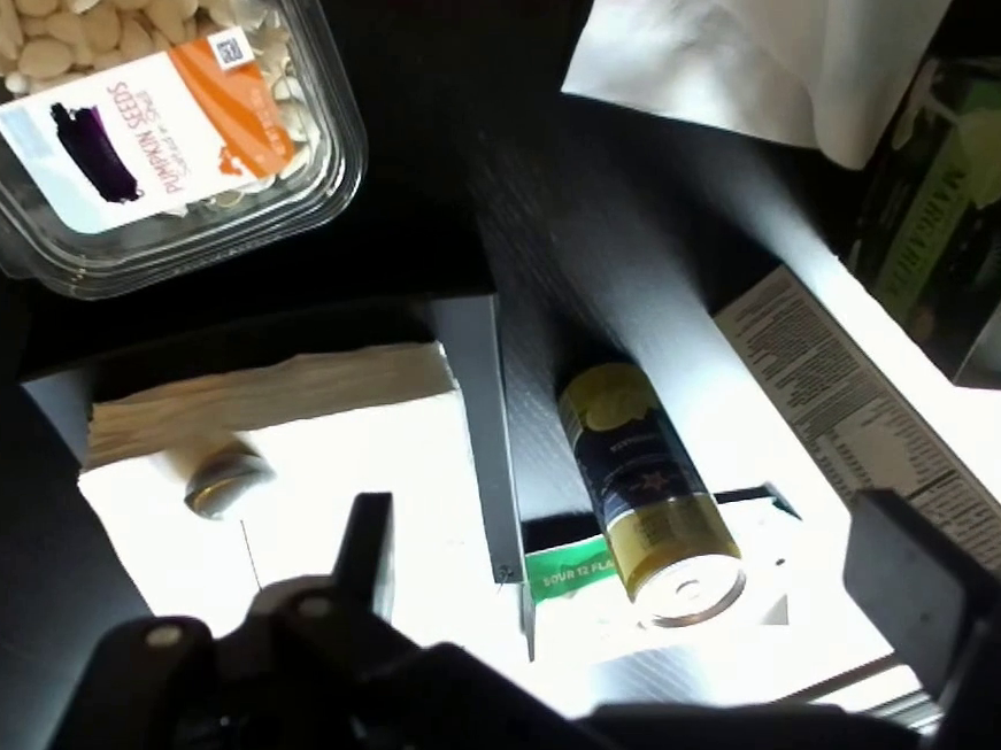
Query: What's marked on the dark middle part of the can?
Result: A star and some lettering
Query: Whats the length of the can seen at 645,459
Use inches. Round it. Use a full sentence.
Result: Measured end to end, the can seen at 645,459 is approximately 6 inches.
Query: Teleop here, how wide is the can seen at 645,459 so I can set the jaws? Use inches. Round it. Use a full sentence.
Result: To fit around the can seen at 645,459, the fingers should spread 2 inches.
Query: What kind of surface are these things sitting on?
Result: A dark, black wood-grain surface
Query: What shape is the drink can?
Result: It's a cylinder with a flat, round end.
